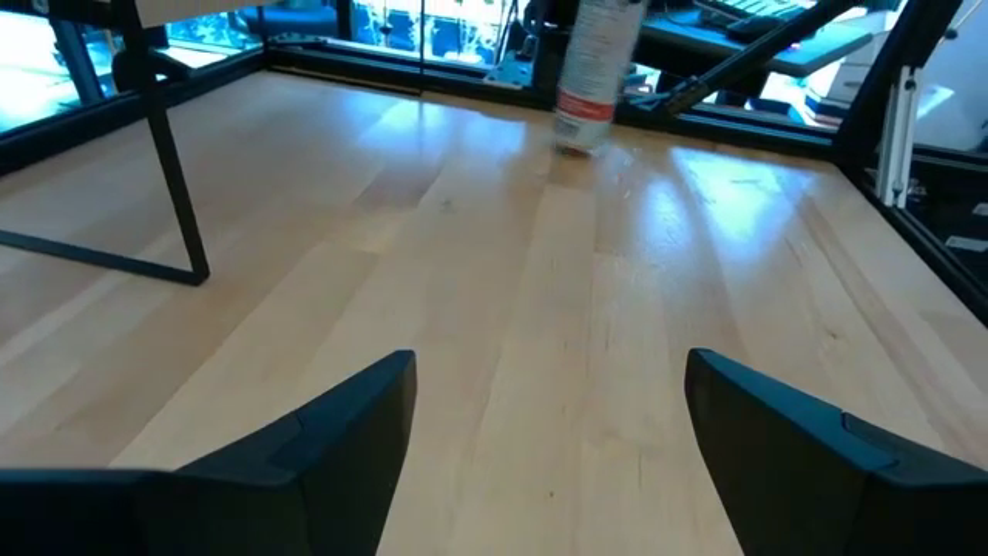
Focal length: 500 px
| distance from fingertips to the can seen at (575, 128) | 0.422 meters. |
